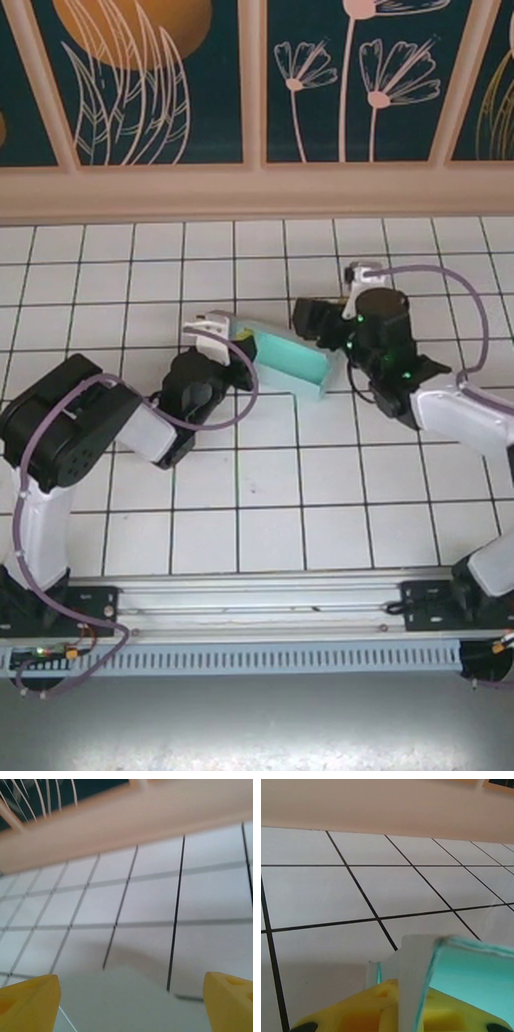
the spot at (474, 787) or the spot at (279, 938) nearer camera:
The spot at (279, 938).
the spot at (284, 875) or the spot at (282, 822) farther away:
The spot at (282, 822).
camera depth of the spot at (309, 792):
38 cm.
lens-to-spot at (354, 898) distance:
28 cm.
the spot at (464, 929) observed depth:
29 cm.
